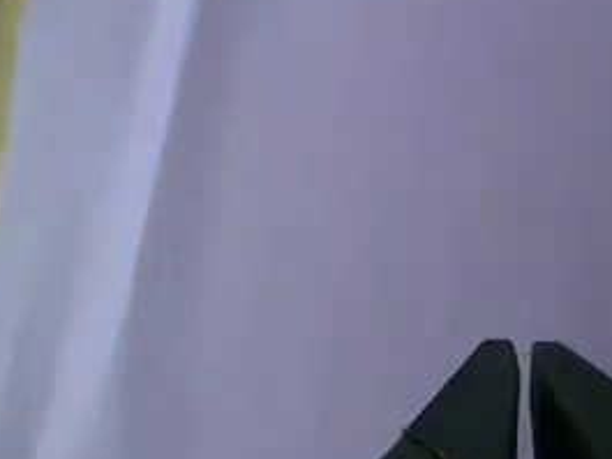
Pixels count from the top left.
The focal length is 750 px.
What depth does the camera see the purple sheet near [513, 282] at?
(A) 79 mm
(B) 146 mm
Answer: B
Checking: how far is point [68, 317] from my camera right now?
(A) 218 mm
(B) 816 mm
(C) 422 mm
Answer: A
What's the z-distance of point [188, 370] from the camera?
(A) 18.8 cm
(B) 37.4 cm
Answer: A
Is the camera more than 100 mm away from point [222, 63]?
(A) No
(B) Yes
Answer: B
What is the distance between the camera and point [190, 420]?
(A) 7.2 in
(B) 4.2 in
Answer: A
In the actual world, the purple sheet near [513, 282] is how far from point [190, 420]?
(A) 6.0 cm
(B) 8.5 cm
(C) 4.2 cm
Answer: B
